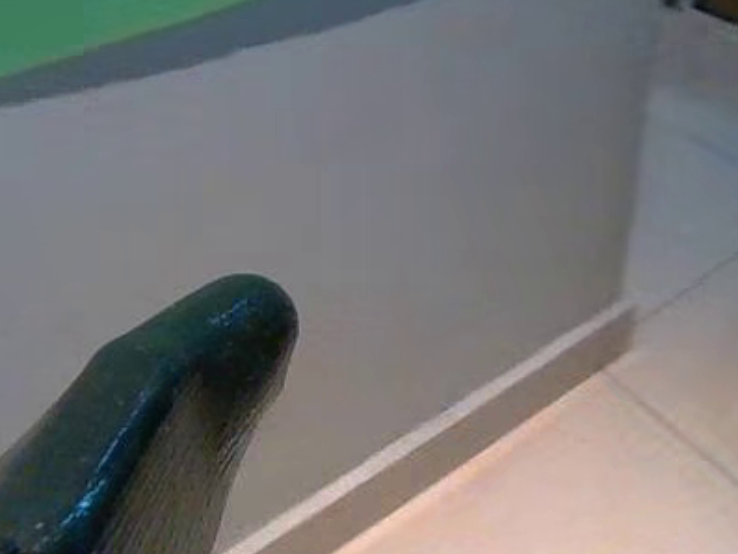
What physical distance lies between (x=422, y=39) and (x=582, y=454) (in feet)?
1.87

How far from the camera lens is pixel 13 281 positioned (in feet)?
1.66

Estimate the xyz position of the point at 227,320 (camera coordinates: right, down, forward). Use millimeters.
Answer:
(-16, 5, 90)

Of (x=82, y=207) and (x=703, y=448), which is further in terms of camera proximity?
(x=703, y=448)

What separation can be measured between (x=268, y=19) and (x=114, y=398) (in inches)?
17.93

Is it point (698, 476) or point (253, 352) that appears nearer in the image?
point (253, 352)

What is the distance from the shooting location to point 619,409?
94.7 cm

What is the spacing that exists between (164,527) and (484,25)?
0.57 m

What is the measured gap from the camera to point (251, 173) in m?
0.55

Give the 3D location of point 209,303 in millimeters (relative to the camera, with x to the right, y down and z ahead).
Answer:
(-19, 3, 92)

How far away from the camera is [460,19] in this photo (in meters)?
0.57

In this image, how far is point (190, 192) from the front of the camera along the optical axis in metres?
0.54

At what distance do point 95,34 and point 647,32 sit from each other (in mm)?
527

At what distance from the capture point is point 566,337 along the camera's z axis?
937 millimetres

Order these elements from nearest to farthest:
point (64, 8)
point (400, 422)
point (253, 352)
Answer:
point (253, 352)
point (64, 8)
point (400, 422)

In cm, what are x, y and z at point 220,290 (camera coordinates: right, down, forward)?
(-1.8, 0.2, 9.7)

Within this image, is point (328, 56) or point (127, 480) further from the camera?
point (328, 56)

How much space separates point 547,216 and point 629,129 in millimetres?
131

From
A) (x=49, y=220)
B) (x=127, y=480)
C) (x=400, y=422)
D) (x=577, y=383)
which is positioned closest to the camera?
(x=127, y=480)

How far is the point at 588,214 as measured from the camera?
0.83 m

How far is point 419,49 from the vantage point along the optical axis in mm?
570

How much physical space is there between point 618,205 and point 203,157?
1.695ft

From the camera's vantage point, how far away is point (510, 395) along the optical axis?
0.91m
